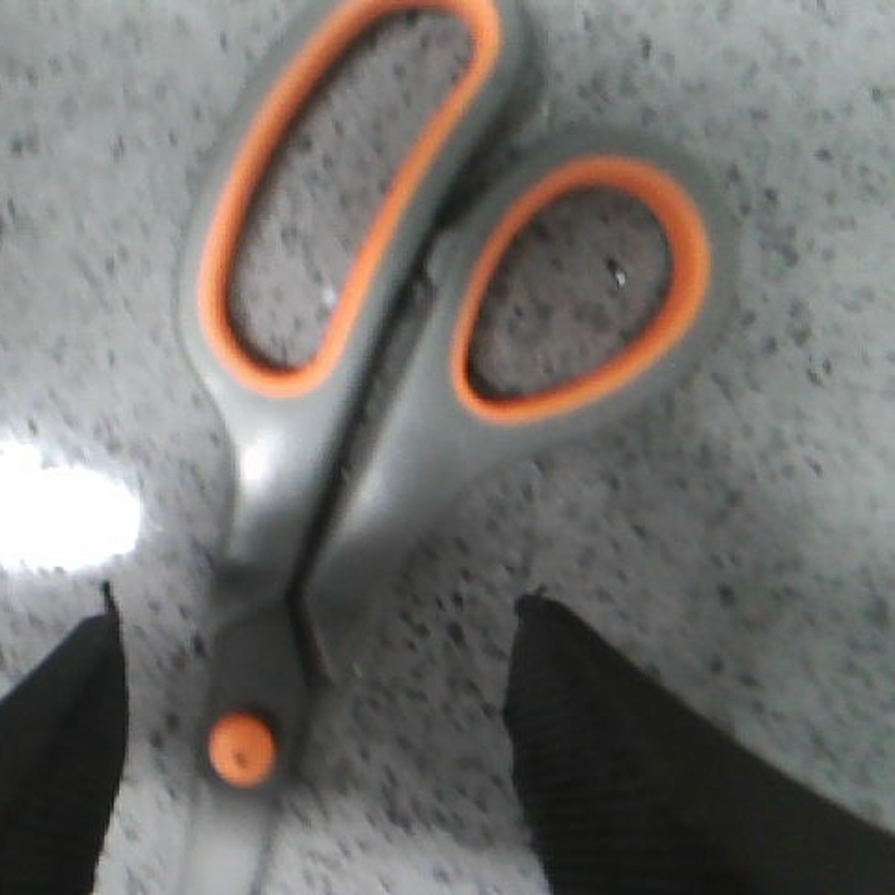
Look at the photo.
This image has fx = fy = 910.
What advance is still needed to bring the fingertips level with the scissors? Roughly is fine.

~0.03 m.

